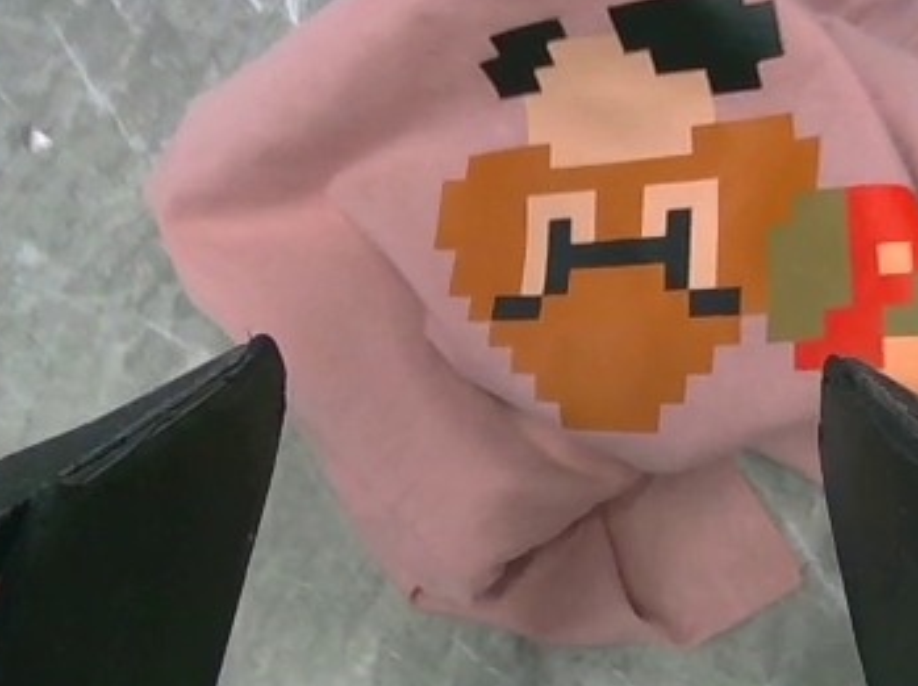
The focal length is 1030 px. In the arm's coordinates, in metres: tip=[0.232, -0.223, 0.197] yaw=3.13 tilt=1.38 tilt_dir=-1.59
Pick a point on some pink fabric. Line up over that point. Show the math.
Pink fabric: at (535, 287)
Spot straight below the gripper: (542, 596)
Offset right in the image ≈ -0.005 m
Offset up in the image ≈ 0.067 m
Image right, in the arm's axes = (cos(yaw), sin(yaw)) = (cos(3.13), sin(3.13)) = (-1.000, 0.012)
Image up, in the arm's axes = (-sin(yaw), cos(yaw)) = (-0.012, -1.000)
Move = offset right * image right + offset up * image up = -0.005 * (-1.000, 0.012) + 0.067 * (-0.012, -1.000) = (0.004, -0.067) m
Target = tip + move = (0.232, -0.223) + (0.004, -0.067) = (0.236, -0.290) m
Length of the move = sqrt(0.004^2 + (-0.067)^2) = 0.067 m
Lined up before moving (within 0.02 m)? 0.067 >= 0.02, so no
